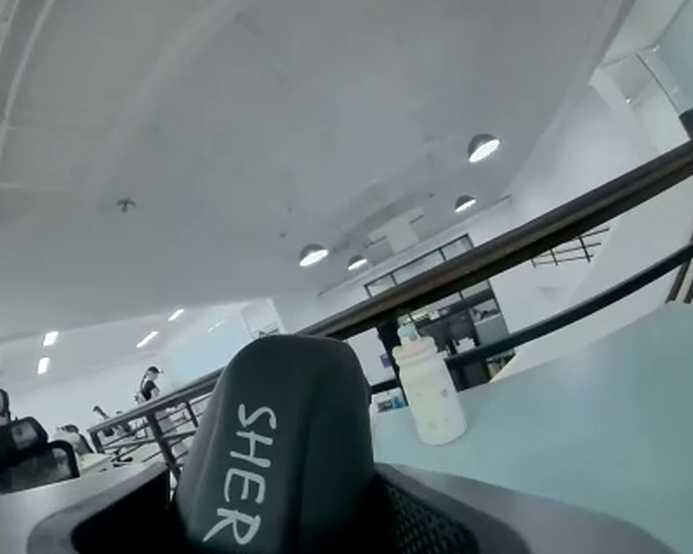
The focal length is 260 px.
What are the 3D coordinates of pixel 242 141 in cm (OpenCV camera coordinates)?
(-123.6, -182.5, 319.2)

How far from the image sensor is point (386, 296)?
0.70 m

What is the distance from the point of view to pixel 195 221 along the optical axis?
3.73m

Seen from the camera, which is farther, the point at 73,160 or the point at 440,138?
the point at 440,138

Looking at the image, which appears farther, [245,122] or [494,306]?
[494,306]

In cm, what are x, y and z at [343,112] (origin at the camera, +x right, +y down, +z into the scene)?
(6.0, -237.8, 373.8)

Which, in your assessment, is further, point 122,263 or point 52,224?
point 122,263

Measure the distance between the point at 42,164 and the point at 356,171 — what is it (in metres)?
4.83

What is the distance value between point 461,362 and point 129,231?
3.94m

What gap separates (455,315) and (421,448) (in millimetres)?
8673

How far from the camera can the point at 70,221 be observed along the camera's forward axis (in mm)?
2051

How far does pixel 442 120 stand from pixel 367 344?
647.4 centimetres

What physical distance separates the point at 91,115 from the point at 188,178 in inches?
59.05

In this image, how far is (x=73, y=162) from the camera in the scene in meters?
1.75

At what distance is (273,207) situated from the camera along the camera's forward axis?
15.639 ft

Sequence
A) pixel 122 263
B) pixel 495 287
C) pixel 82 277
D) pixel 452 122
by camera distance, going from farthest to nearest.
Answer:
pixel 495 287
pixel 452 122
pixel 122 263
pixel 82 277

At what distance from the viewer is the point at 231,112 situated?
2739 mm

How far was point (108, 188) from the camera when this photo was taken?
2278mm

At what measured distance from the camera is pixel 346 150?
451.2cm

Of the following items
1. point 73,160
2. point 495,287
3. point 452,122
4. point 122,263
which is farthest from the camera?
point 495,287

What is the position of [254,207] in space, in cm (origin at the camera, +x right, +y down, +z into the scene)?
(-153.4, -126.1, 444.8)

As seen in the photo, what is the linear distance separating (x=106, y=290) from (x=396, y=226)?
626.3 cm

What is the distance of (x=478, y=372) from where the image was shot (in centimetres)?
764.6
